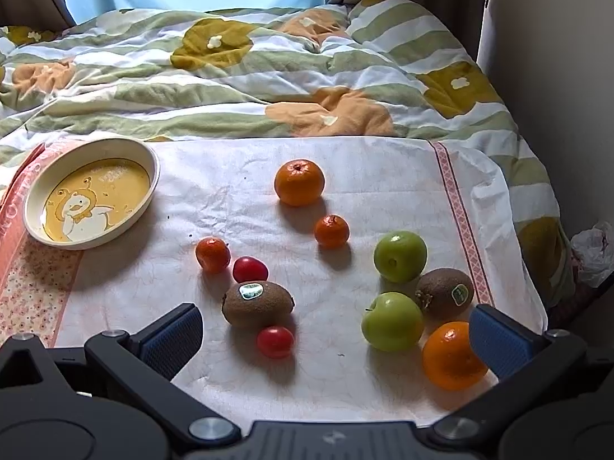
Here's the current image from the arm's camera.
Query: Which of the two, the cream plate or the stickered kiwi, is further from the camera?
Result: the cream plate
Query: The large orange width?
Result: 5.9 cm
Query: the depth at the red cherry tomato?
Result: 41.1 cm
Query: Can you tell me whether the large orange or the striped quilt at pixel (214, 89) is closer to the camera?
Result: the large orange
